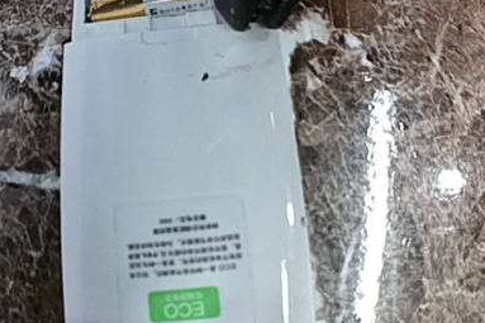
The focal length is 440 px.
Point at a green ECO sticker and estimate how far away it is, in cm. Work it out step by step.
Position in the image: (194, 303)
Edge pixels: (150, 307), (219, 302)
Size in pixels = √((219 − 150)² + (307 − 302)²) = 69 px
Actual size ≈ 1.4 cm
Depth = focal length × actual size ÷ size in pixels = 440 × 1.4 ÷ 69 = 8.9 cm
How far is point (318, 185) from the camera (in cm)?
10.8
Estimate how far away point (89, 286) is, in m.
0.088
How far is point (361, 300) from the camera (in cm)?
9.9
